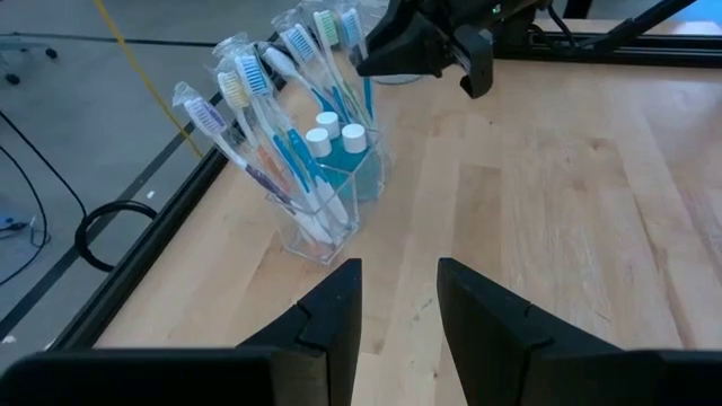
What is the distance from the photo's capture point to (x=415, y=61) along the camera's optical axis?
1.120ft

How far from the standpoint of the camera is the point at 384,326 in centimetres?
32.0

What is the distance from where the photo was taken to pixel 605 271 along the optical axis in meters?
0.34

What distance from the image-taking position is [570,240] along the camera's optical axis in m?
0.36

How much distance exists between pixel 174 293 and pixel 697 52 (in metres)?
0.79

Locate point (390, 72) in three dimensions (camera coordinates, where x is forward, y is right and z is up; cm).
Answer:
(35.0, 2.6, 12.9)

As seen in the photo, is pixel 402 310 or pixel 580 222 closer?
pixel 402 310

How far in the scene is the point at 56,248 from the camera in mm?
1539

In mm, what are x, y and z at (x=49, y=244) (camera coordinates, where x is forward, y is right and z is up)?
(1563, -1362, -162)

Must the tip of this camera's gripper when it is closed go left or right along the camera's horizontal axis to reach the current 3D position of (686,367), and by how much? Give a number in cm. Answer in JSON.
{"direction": "right", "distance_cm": 2.0}

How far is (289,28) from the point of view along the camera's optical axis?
32.2cm

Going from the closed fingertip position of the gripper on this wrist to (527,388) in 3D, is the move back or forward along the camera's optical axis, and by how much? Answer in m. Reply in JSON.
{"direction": "back", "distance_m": 0.052}

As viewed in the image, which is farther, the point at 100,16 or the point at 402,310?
the point at 100,16

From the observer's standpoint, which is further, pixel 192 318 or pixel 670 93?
pixel 670 93

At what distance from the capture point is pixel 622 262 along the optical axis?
0.34m

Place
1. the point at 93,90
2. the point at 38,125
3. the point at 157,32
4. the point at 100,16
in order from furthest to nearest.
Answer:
the point at 100,16, the point at 157,32, the point at 93,90, the point at 38,125

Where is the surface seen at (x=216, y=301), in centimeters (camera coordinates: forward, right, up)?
(34.8, -14.1, -9.1)

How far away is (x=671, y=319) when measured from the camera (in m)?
0.30

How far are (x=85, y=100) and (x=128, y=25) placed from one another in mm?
1204

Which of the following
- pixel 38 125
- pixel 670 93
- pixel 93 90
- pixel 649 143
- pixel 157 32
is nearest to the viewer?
pixel 649 143

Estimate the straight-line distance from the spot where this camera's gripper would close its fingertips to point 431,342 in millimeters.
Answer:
225

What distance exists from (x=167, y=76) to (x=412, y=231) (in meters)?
2.69

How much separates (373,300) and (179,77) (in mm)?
2651

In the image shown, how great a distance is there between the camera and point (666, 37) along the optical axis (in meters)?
0.58

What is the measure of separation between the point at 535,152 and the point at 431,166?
0.433 ft

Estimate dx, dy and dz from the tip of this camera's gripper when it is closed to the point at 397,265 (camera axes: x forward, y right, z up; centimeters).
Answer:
(25.1, 2.3, -3.9)

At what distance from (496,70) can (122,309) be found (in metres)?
0.60
